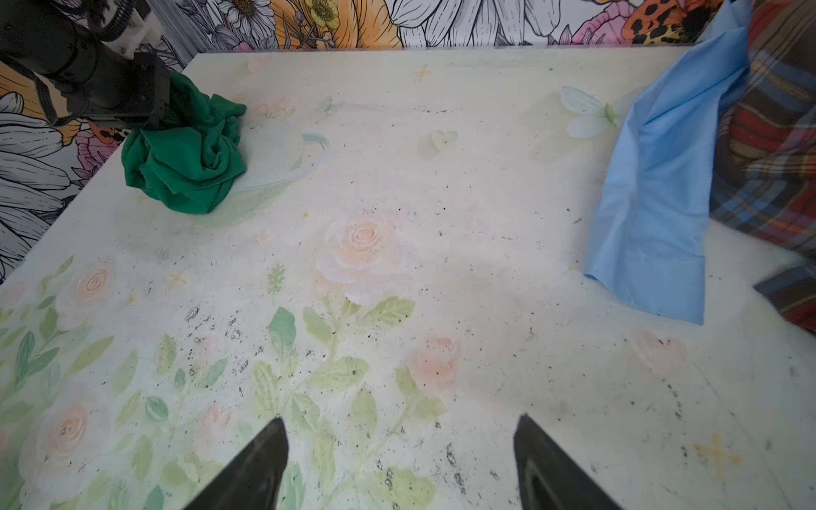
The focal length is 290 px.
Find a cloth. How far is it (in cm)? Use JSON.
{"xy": [182, 162], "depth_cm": 36.0}
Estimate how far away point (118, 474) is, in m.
0.28
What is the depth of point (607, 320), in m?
0.24
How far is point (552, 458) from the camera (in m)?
0.07
